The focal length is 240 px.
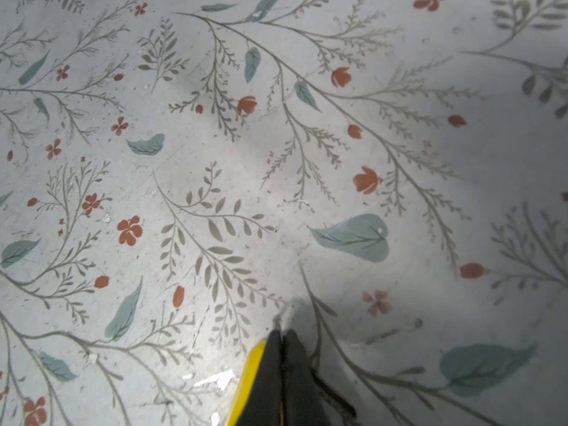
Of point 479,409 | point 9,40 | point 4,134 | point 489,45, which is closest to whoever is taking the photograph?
point 479,409

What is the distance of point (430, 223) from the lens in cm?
10.1

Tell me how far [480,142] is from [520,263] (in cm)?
4.8

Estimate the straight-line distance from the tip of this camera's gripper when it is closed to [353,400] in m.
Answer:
0.03

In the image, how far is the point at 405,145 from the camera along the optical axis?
11.0 centimetres

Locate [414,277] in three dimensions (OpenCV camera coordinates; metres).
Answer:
(0.053, 0.024, 0.098)

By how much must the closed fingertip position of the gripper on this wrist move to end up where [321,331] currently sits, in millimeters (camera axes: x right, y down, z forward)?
(17, -2, 6)

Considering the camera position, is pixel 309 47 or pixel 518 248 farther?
pixel 309 47

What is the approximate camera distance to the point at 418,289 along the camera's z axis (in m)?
0.10

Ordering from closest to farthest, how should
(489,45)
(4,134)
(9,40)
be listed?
(489,45) < (4,134) < (9,40)

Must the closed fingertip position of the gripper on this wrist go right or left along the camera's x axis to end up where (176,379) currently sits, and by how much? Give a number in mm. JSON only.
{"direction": "left", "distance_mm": 48}

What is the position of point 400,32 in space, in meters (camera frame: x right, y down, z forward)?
(0.061, -0.089, 0.123)

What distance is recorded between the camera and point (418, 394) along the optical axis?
9.0 cm

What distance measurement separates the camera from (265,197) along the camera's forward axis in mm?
121

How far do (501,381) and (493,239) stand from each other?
47mm

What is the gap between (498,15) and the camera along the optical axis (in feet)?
0.37

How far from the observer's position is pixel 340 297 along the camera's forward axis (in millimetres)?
103

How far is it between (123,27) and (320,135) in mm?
178

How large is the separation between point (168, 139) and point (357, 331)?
0.14 meters

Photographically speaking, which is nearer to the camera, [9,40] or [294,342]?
[294,342]

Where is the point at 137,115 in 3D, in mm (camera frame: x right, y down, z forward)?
(-95, -59, 154)

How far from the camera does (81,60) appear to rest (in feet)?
0.59

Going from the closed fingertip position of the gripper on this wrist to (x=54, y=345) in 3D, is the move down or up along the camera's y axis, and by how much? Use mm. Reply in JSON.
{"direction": "down", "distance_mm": 19}

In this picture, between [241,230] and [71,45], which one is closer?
[241,230]

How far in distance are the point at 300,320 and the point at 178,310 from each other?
61 millimetres

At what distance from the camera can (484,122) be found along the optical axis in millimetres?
104
